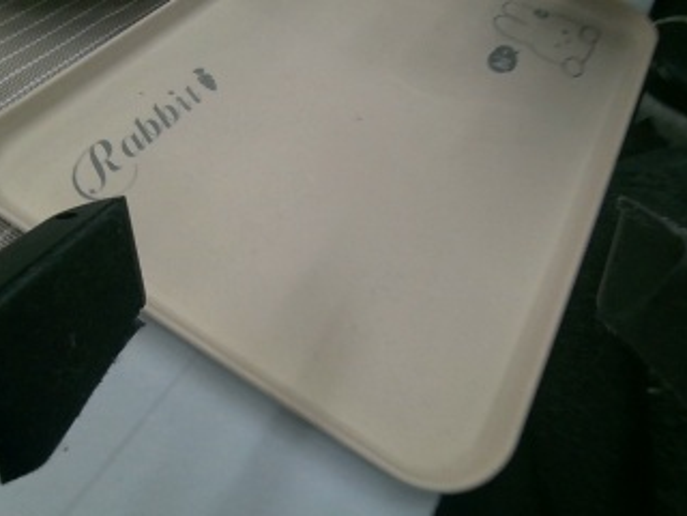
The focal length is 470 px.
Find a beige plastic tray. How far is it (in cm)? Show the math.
Position in the image: (353, 149)
Edge pixels: (51, 80), (576, 264)
Size in pixels = sqrt((576 - 51)^2 + (264 - 80)^2) = 556 px
Physical size: about 27.4 cm
Distance from the camera = focal length * physical size / size in pixels = 470 * 27.4 / 556 = 23.2 cm
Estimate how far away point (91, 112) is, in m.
0.236
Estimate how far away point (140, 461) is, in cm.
16.4
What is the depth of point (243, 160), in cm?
23.6
